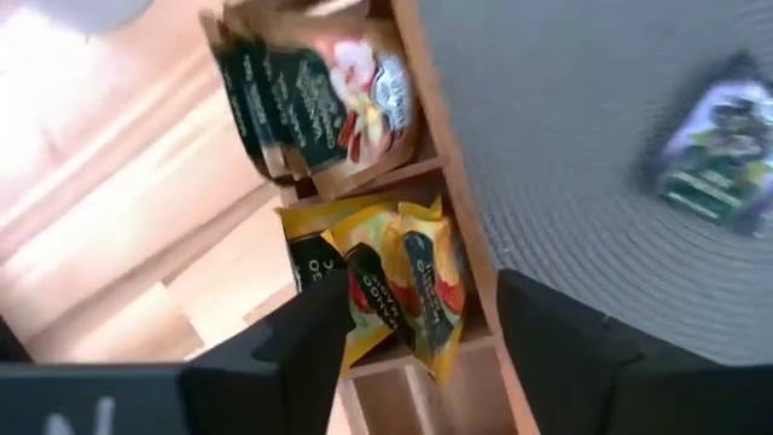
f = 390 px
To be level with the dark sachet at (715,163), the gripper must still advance 89 millimetres.
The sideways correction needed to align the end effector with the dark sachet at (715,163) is 147 millimetres right.
